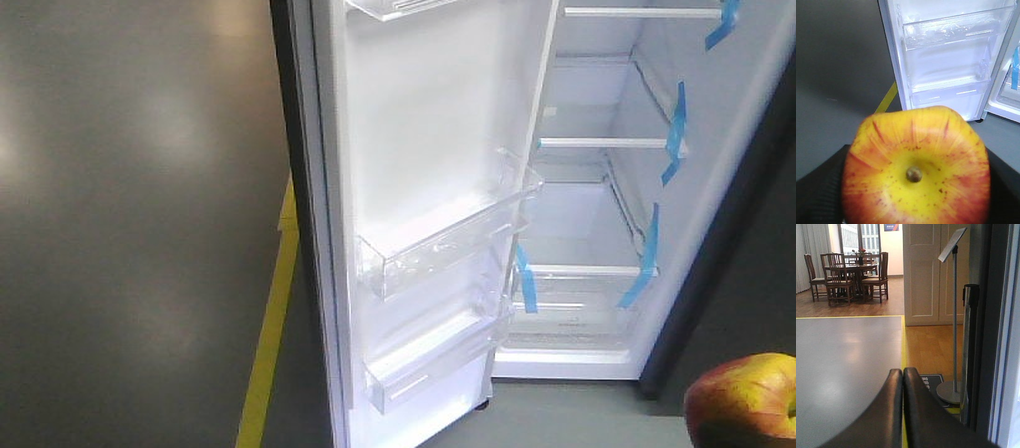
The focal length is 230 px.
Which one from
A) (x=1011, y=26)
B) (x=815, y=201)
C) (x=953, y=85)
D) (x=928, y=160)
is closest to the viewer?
(x=815, y=201)

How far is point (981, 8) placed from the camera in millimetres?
606

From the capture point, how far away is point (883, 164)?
97 mm

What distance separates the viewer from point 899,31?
0.600 m

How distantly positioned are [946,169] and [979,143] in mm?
19

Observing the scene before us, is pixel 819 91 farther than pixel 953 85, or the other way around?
pixel 819 91

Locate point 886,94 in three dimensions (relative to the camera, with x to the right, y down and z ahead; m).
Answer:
(-0.129, -0.108, 1.376)

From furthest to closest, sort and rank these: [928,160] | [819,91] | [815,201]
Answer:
[819,91] → [928,160] → [815,201]

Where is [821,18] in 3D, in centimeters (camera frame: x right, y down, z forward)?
(-67.3, -72.7, 180.9)

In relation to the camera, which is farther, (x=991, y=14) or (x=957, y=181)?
(x=991, y=14)

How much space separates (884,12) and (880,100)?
0.807m

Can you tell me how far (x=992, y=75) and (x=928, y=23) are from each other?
0.400 meters

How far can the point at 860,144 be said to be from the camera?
0.098 m

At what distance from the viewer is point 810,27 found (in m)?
1.767

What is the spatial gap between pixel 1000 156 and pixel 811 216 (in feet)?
3.907

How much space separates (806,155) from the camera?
4.020 feet

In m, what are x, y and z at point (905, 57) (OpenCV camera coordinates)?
(-0.006, -0.165, 0.700)

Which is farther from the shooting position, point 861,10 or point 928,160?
point 861,10

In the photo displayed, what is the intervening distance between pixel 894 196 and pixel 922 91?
74.5cm

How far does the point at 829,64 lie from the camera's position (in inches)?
60.95

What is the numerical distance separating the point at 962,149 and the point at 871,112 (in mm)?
1245

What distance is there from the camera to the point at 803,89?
1.456 m

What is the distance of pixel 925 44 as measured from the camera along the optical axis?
1.943ft
